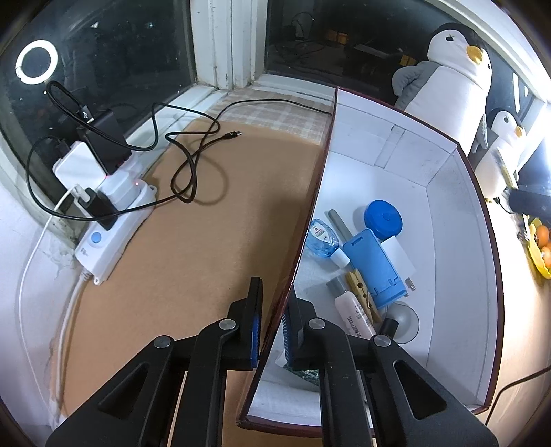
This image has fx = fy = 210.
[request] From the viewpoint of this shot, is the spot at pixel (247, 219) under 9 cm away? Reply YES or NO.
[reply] NO
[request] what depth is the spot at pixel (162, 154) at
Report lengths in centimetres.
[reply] 27.3 cm
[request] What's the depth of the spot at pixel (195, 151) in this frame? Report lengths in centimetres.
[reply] 27.6 cm
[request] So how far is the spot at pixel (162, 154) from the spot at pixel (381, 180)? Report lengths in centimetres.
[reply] 32.4 cm
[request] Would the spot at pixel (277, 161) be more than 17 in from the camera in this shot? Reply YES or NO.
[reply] NO
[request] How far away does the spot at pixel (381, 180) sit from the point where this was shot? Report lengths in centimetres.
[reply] 26.8 cm
